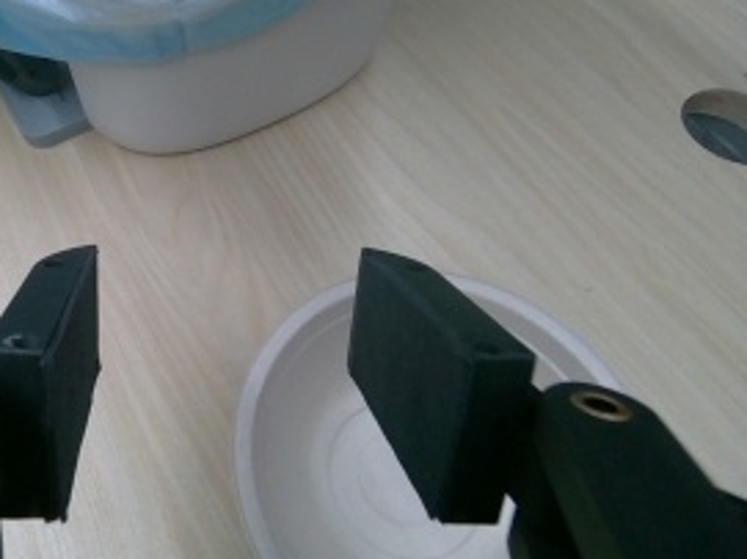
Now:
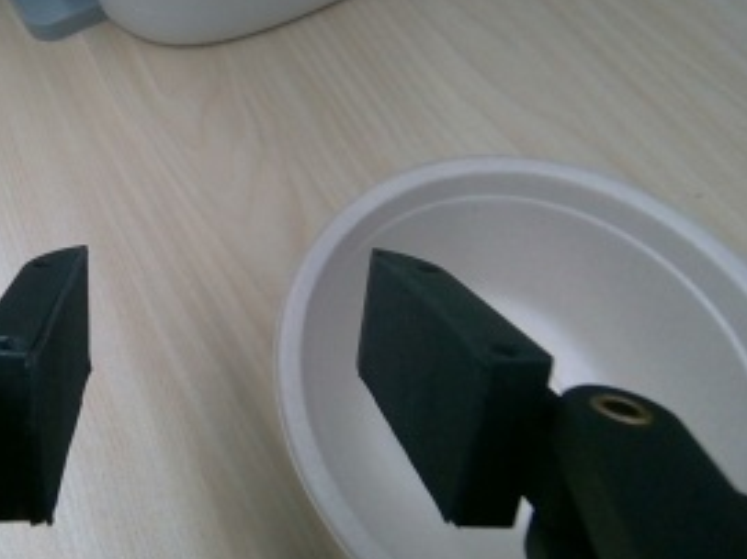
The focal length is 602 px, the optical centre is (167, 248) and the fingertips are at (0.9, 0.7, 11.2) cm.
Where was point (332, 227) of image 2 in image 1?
[290, 319]
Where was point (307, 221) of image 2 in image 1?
[266, 315]
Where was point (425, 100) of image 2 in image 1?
[365, 203]
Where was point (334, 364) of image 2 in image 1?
[282, 438]
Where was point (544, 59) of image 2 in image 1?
[466, 168]
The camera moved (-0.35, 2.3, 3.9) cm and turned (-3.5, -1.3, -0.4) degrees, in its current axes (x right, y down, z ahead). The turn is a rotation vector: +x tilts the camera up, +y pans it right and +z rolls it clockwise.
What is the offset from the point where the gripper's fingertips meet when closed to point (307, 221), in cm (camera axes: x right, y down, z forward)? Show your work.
In image 1: (266, 315)
Lens distortion: small
Without the rotation = (266, 315) rotated by (3.5, 1.3, 0.4) degrees = (279, 279)
Shift in y = 279 − 221 = 58 px
Pixels from centre = 279 − 248 = 31 px
Depth = (focal length × move down − pixels from centre × move ahead) ÷ shift = (602 × 2.3 − 31 × 3.9) ÷ 58 = (1384.6 − 120.9) ÷ 58 = 1263.7 ÷ 58 = 21.8 cm
Right of the camera = (x − centre x) × depth ÷ focal length = (307 − 167) × 21.8 ÷ 602 = 5.1 cm
Down from the camera = (y − centre y) × depth ÷ focal length = (221 − 248) × 21.8 ÷ 602 = -1.0 cm
From the fingertips = (right, down, depth) − fingertips = (5.1, -1.0, 21.8) − (0.9, 0.7, 11.2) = (4.2, -1.7, 10.6) cm
Would closing now pinch that exact spot? no
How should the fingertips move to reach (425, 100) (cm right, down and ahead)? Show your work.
In image 1: (365, 203)
Lens distortion: small
Without the rotation = (365, 203) rotated by (3.5, 1.3, 0.4) degrees = (382, 167)
Shift in y = 167 − 100 = 67 px
Pixels from centre = 167 − 248 = -81 px
Depth = (focal length × move down − pixels from centre × move ahead) ÷ shift = (602 × 2.3 − (-81) × 3.9) ÷ 67 = (1384.6 − (-315.9)) ÷ 67 = 1700.5 ÷ 67 = 25.4 cm
Right of the camera = (x − centre x) × depth ÷ focal length = (425 − 167) × 25.4 ÷ 602 = 10.9 cm
Down from the camera = (y − centre y) × depth ÷ focal length = (100 − 248) × 25.4 ÷ 602 = -6.2 cm
From the fingertips = (right, down, depth) − fingertips = (10.9, -6.2, 25.4) − (0.9, 0.7, 11.2) = (10.0, -6.9, 14.2) cm
Would closing now pinch that exact spot? no
